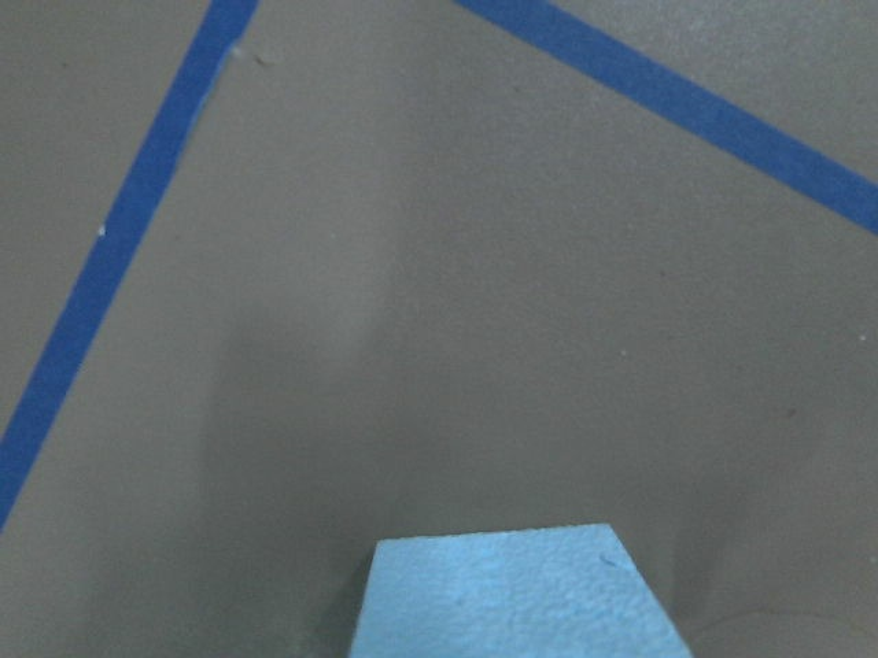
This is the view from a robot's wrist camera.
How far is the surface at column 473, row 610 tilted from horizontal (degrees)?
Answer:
87
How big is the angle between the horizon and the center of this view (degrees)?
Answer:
83
